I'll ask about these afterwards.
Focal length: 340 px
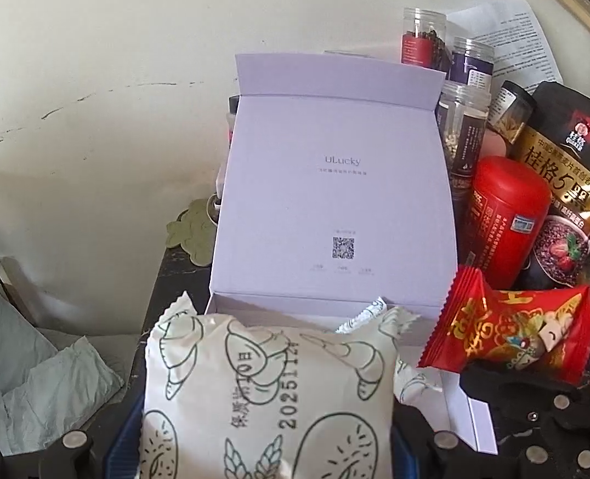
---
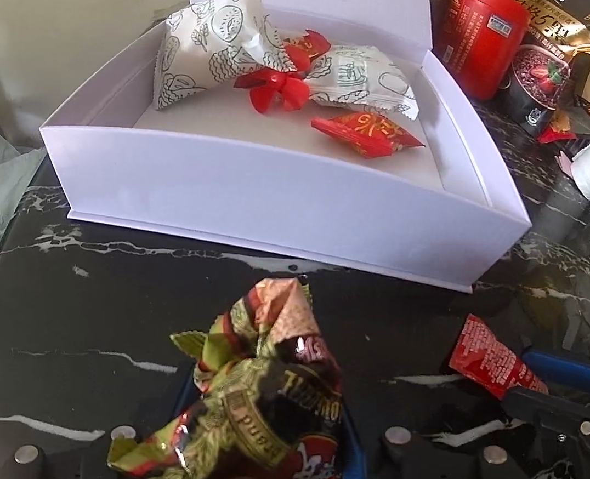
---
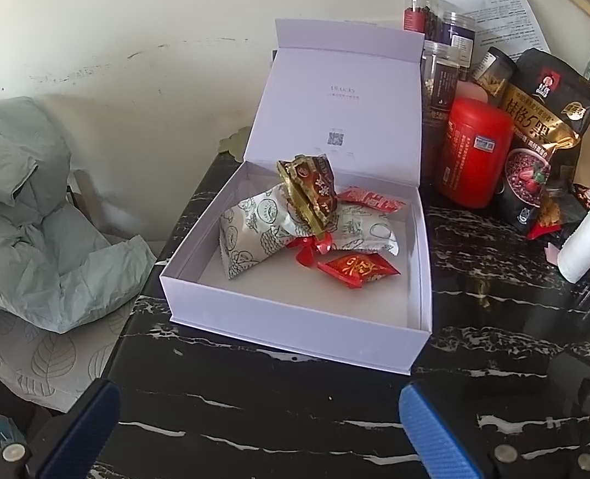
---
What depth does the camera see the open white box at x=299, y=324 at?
about 10.0 inches
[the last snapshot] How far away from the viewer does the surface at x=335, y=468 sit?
about 7.9 inches
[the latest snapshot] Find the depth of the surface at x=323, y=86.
about 17.8 inches
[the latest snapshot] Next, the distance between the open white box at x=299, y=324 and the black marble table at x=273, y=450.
about 3.9 inches
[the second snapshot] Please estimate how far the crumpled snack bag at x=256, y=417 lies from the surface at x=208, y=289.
about 3.5 inches
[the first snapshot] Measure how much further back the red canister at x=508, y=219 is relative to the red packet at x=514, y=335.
about 8.3 inches
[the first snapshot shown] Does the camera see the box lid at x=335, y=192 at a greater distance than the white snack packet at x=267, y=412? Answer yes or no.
yes
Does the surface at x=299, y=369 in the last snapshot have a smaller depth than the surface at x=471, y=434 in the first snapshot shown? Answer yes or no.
no
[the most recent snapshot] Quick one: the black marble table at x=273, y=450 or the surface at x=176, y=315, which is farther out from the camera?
the surface at x=176, y=315
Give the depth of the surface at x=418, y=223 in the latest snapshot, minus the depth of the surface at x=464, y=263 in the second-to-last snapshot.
8.1 inches
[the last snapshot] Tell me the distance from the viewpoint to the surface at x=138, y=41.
about 21.9 inches
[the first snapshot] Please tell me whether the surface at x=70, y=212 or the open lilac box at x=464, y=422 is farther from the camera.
the surface at x=70, y=212
